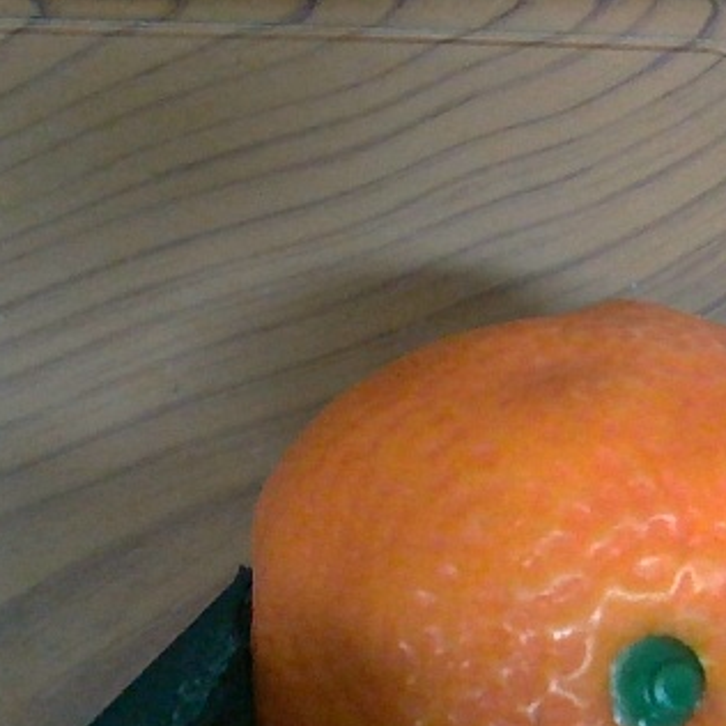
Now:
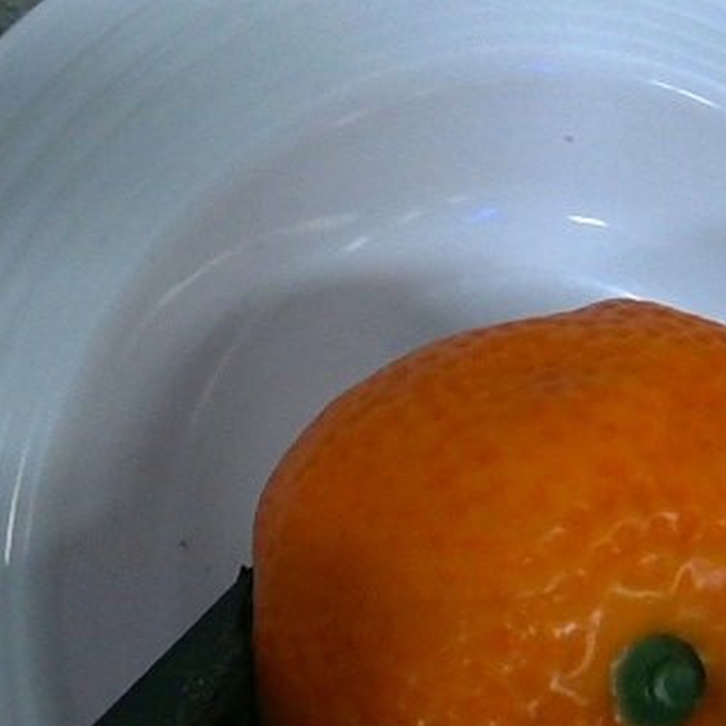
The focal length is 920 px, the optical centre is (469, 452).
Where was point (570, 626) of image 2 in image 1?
moved
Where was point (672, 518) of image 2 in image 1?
moved
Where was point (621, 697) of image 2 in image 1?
moved
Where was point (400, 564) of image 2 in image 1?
moved
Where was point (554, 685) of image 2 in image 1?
moved
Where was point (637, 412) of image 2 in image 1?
moved
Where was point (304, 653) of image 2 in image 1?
on the gripper
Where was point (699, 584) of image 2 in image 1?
moved
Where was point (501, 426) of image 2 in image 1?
moved
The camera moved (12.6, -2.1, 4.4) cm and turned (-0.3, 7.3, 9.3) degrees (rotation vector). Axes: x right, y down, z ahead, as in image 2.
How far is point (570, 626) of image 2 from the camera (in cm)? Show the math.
Match in image 1: it moved, so can't triangulate
Depth by eye ≈ 7.4 cm
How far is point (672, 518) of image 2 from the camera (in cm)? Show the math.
Match in image 1: it moved, so can't triangulate
Depth by eye ≈ 7.6 cm
